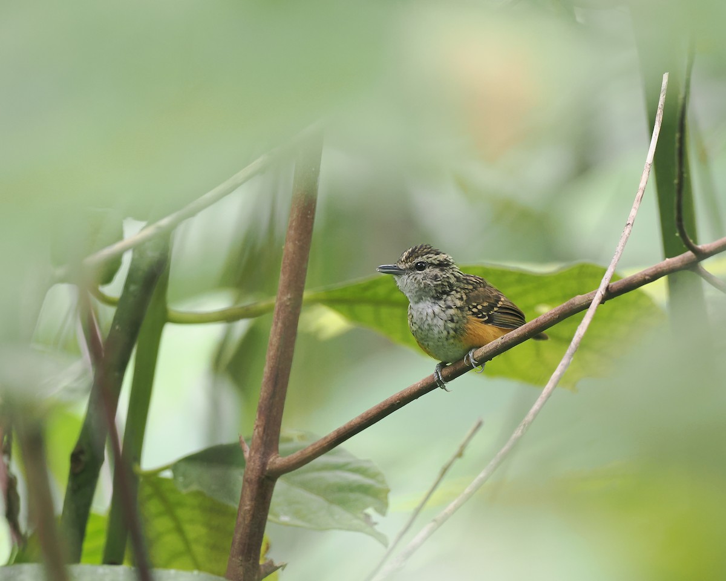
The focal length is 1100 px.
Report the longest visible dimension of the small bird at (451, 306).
4.1 inches.

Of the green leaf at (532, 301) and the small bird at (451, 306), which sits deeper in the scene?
The small bird.

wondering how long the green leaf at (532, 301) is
7.2 inches.

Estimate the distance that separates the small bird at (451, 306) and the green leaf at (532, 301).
4.2 inches.

